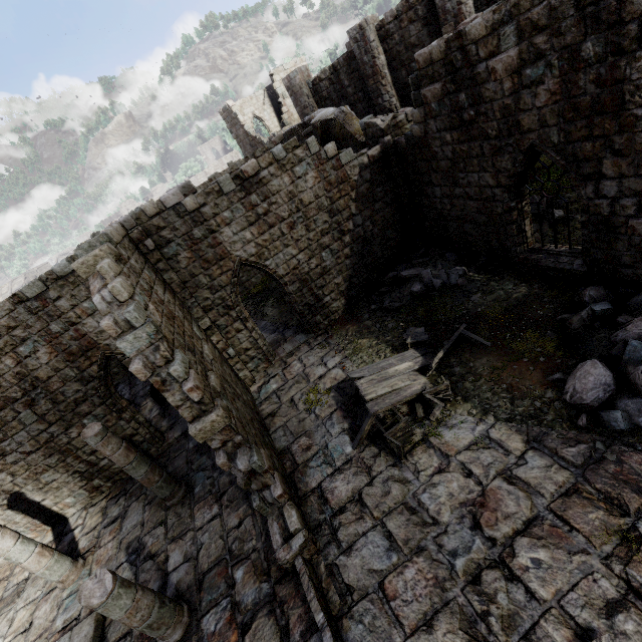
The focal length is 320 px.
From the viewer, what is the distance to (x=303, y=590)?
6172 mm

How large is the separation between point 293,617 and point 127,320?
636 cm

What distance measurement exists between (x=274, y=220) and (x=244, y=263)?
179 centimetres

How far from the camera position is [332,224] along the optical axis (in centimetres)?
1179

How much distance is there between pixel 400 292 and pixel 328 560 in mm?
8400

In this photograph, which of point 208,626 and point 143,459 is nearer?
point 208,626

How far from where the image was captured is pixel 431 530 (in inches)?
235

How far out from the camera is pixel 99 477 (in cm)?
1153

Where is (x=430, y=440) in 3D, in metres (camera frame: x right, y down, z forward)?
(2.52, 2.75, 7.36)

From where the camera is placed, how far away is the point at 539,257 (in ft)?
29.6

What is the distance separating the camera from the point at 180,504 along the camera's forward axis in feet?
30.9

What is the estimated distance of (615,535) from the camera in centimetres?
480

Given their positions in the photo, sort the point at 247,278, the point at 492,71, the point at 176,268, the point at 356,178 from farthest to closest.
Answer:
1. the point at 247,278
2. the point at 356,178
3. the point at 176,268
4. the point at 492,71

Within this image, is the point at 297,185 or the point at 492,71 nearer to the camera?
the point at 492,71

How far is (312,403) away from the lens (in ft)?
33.2

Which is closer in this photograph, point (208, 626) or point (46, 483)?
point (208, 626)

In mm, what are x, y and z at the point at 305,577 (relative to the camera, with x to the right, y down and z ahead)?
(-281, 4638, 5809)

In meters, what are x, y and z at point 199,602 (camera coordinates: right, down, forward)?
(-2.63, 6.07, 6.93)

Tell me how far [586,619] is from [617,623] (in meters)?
0.33

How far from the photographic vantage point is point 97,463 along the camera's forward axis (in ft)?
37.2

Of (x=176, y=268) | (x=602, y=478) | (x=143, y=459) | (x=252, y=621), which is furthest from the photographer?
(x=176, y=268)

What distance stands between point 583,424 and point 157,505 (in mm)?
11207

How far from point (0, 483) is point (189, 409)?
30.0 feet
